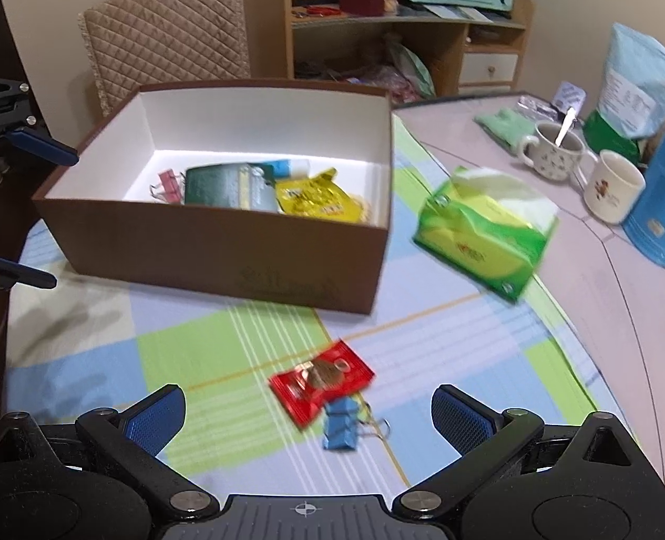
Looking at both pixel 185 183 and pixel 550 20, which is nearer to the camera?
pixel 185 183

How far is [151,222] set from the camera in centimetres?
30.7

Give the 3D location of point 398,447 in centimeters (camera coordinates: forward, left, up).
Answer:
(29.3, -5.5, -14.3)

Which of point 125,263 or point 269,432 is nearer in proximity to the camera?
point 269,432

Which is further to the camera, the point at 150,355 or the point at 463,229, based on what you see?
the point at 463,229

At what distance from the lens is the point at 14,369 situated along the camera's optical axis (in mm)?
305

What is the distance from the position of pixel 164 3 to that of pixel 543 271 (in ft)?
3.35

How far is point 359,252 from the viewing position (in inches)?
11.99

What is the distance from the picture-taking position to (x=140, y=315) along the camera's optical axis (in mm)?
359

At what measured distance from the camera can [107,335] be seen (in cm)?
34.3

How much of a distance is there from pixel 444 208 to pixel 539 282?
0.478ft

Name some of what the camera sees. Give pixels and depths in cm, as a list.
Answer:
- green tissue pack (485,237): 36.3 cm
- brown box (222,256): 33.1 cm
- red snack packet (322,384): 30.5 cm
- blue binder clip (340,432): 28.8 cm
- bare pale tabletop (585,266): 43.0 cm

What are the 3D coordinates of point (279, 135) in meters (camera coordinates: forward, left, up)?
(0.501, 0.069, 0.181)

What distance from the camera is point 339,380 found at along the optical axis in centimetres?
31.4

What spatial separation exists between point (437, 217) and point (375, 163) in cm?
16.2

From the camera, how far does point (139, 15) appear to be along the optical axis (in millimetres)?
749

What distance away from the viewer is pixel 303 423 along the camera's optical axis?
0.29 meters

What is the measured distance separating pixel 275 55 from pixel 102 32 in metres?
0.47
